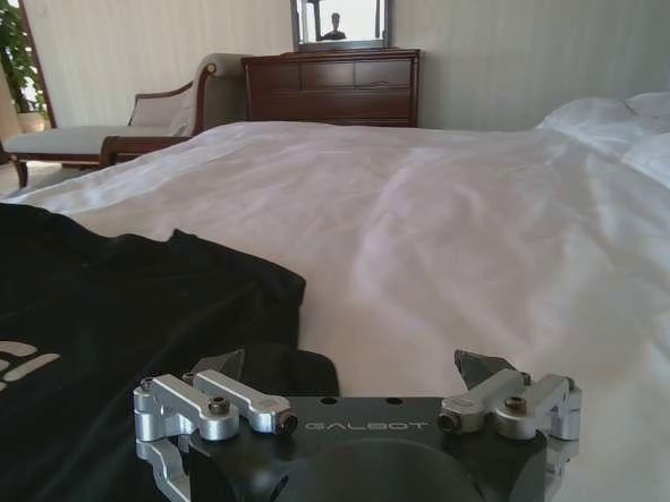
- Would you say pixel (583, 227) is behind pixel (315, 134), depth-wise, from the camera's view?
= no
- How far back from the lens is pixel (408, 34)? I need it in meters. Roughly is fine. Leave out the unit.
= 3.1
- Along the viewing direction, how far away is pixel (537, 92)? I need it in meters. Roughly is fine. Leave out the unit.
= 3.0
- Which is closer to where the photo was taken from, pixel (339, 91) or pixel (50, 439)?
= pixel (50, 439)
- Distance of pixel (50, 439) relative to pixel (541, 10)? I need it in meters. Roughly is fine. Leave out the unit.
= 3.4
